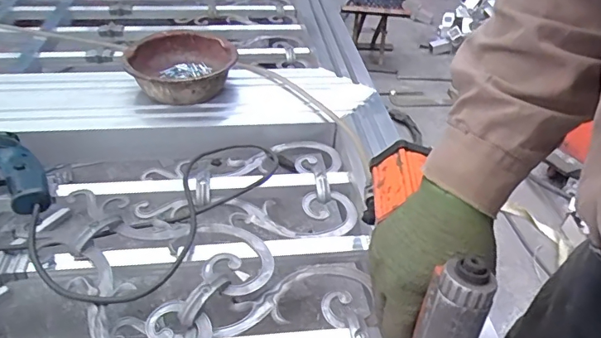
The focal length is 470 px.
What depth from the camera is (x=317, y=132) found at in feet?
2.72

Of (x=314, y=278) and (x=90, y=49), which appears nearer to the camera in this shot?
(x=314, y=278)

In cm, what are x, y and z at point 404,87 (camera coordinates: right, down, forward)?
(46.3, -36.3, 208.7)

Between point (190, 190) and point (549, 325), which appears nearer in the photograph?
point (549, 325)

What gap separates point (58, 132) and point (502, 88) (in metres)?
0.70

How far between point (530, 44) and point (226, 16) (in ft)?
3.21

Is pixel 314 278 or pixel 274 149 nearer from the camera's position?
pixel 314 278

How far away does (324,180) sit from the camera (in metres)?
0.73

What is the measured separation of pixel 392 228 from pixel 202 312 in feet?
0.84

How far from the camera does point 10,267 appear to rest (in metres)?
0.58

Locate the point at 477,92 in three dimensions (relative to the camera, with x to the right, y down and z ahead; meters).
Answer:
(0.138, -0.060, 0.366)

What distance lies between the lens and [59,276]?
0.58 metres

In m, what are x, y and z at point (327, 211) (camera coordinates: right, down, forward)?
(0.040, 0.064, 0.703)

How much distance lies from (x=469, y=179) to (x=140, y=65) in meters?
0.71

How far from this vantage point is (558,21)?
0.34 meters

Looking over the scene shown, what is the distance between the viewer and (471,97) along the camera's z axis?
0.37 m

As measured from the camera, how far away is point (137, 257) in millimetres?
601

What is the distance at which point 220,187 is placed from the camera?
27.79 inches

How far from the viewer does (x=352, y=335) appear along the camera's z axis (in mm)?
526

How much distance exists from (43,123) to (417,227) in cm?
68.4

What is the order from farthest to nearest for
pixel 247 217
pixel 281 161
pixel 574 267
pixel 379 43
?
pixel 379 43, pixel 281 161, pixel 247 217, pixel 574 267

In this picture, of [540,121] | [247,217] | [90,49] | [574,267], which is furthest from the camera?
[90,49]

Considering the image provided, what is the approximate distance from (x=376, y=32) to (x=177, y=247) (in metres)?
1.89
